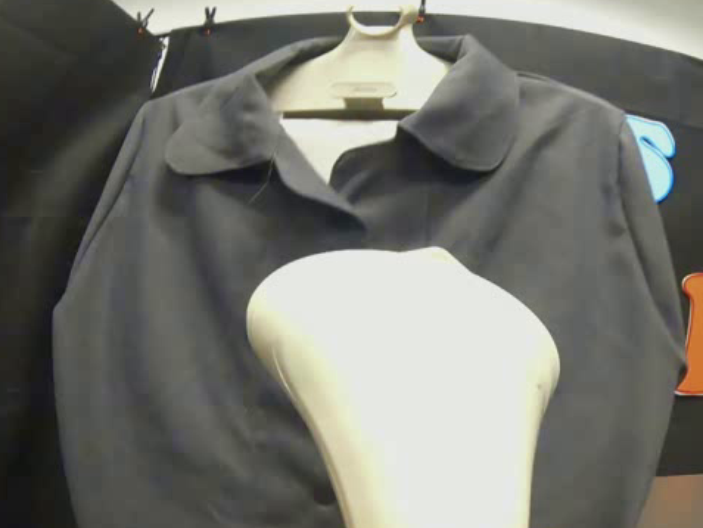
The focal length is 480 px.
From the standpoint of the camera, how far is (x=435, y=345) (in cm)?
12.2

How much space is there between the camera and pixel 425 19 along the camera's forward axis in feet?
3.60

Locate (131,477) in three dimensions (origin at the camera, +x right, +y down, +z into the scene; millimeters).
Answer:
(-169, 164, 293)

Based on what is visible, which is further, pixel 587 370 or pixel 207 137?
pixel 207 137

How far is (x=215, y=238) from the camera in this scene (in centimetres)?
33.4

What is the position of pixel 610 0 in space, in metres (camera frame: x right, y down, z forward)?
(0.962, -1.333, 1.512)

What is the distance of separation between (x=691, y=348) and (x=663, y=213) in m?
0.37

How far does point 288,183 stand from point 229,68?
106.5cm

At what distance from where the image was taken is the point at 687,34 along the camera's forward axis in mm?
1452

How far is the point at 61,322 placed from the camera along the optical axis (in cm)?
31.9

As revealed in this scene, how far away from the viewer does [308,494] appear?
0.936ft

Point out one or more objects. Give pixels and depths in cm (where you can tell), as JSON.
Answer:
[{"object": "shirt", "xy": [182, 382], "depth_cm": 31.2}, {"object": "hanger", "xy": [361, 73]}, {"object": "steamer", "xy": [410, 426], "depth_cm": 10.7}]

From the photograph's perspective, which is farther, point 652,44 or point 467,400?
point 652,44

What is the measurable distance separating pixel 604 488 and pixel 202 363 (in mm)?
292

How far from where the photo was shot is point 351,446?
10.8cm

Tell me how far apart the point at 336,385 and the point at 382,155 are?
0.817 ft

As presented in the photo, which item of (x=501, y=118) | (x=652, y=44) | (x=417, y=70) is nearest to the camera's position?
(x=501, y=118)

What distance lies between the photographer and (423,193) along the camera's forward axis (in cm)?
32.9
